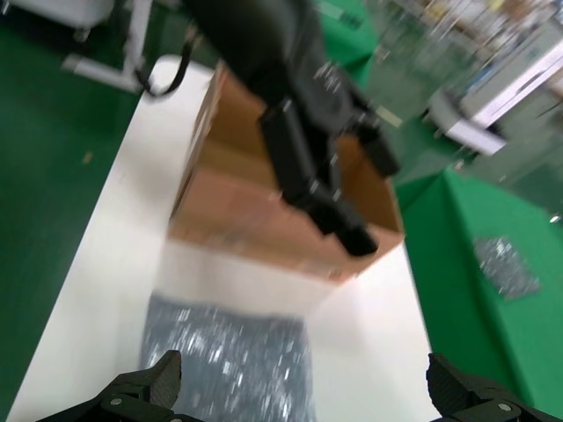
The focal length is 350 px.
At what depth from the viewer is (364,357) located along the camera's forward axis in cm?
54.9

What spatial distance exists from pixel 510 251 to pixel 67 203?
4.596 feet

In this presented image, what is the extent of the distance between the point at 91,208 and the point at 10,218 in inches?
8.90

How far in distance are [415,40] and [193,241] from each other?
190.98 inches

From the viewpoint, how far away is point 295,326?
52.0 centimetres

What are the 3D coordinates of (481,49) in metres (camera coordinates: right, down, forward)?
(2.784, -2.300, 4.786)

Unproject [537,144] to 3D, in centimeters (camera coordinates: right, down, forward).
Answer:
(324.1, -87.5, 433.9)

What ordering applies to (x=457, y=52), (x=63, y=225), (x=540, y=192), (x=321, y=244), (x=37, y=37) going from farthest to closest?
(x=457, y=52) > (x=540, y=192) > (x=37, y=37) > (x=63, y=225) > (x=321, y=244)

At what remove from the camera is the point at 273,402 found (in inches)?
17.44

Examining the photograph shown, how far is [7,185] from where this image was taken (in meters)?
1.087

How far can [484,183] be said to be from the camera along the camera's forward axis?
46.61 inches

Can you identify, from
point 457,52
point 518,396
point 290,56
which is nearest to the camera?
point 290,56

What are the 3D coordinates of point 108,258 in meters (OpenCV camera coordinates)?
(-0.231, 0.059, 0.454)

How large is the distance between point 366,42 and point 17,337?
1.485 metres

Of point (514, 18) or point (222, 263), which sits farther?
point (514, 18)

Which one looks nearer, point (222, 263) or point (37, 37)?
point (222, 263)

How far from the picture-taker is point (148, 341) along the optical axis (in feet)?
1.369

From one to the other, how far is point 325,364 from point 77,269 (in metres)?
0.365

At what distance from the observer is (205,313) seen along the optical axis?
472mm

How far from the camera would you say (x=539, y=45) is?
2438mm

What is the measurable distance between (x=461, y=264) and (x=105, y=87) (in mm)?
1577

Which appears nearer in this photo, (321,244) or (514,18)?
(321,244)

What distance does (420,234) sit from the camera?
1.093 metres
